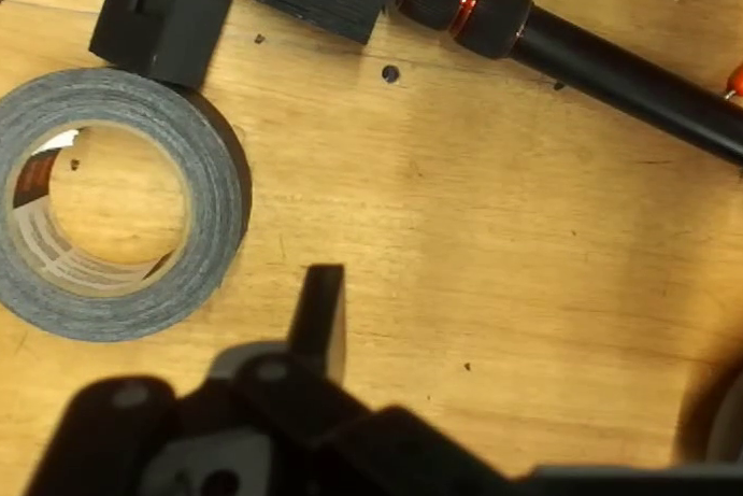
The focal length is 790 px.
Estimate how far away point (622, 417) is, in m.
0.454
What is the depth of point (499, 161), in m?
0.423
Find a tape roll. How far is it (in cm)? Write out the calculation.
Position in the image: (94, 299)
Edge pixels: (60, 335), (137, 76)
Size in pixels = sqrt((137 - 60)^2 + (335 - 76)^2) = 270 px
True size ≈ 12.5 cm
Distance = focal length * true size / size in pixels = 790 * 12.5 / 270 = 36.6 cm
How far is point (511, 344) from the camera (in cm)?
44.1
